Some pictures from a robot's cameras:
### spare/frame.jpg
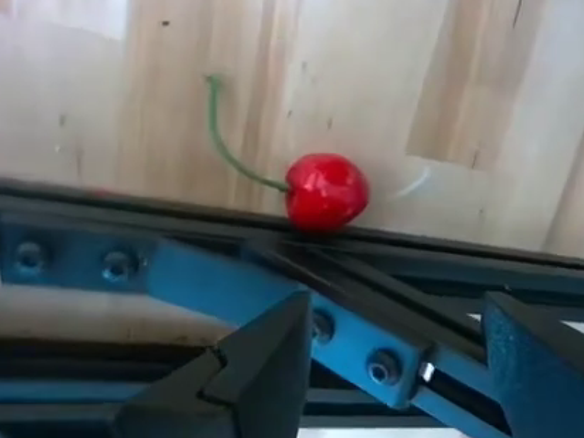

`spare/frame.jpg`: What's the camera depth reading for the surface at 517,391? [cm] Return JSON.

{"value_cm": 7.9}

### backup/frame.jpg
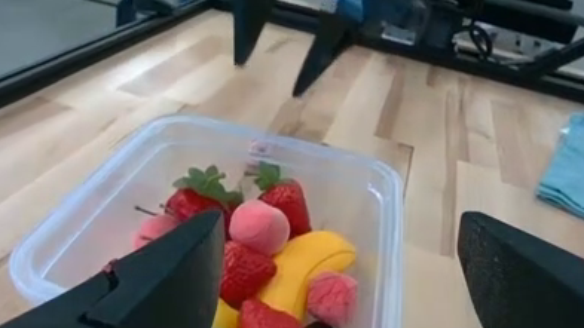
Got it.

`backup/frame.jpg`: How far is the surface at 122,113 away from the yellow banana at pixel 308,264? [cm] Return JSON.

{"value_cm": 29.2}

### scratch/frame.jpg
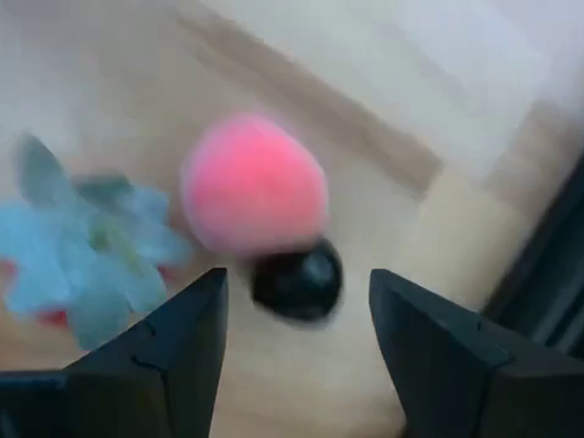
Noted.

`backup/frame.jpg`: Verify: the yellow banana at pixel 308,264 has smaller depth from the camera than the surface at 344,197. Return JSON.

{"value": true}

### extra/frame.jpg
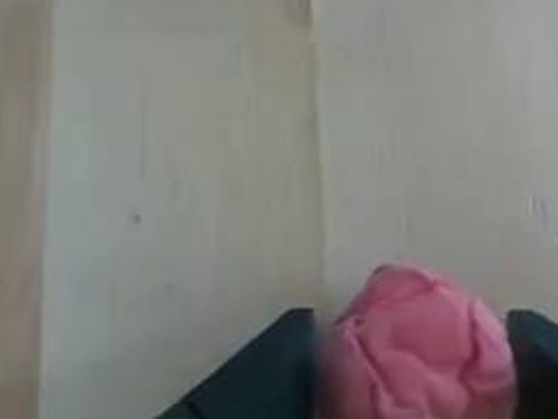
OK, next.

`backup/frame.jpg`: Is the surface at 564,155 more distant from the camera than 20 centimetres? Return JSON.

{"value": true}

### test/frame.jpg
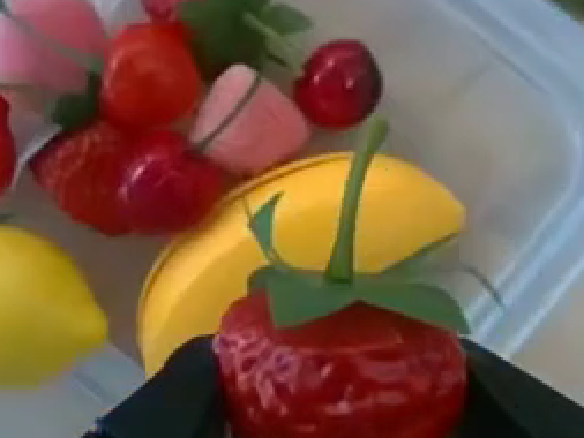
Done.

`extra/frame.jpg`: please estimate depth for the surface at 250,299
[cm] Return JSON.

{"value_cm": 11.2}

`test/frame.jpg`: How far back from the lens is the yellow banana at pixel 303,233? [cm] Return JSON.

{"value_cm": 18.4}

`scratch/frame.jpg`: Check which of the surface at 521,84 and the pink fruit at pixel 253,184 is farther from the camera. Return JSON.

{"value": "surface at 521,84"}

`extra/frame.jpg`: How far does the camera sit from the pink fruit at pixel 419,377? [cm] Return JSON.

{"value_cm": 8.8}

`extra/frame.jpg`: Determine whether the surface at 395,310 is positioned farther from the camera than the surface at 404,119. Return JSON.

{"value": false}

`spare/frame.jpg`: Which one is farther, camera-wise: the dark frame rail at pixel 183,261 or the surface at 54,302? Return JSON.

{"value": "surface at 54,302"}

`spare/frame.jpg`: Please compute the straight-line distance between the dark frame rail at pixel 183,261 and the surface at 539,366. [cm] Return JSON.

{"value_cm": 11.3}

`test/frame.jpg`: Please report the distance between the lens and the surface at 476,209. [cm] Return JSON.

{"value_cm": 22.2}

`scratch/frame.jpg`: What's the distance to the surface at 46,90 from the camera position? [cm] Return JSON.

{"value_cm": 8.7}

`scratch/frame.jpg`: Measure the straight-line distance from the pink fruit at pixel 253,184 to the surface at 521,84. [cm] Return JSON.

{"value_cm": 9.2}

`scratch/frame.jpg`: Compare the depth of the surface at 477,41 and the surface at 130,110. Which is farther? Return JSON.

{"value": "surface at 477,41"}

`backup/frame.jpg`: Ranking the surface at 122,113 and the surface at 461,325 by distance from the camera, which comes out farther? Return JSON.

{"value": "surface at 122,113"}

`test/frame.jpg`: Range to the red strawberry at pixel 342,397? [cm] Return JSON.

{"value_cm": 8.5}

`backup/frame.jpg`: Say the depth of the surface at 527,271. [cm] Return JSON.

{"value_cm": 8.0}

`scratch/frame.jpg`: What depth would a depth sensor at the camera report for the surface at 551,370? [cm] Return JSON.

{"value_cm": 5.9}

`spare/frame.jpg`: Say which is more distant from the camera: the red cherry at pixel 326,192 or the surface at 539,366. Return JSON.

{"value": "red cherry at pixel 326,192"}

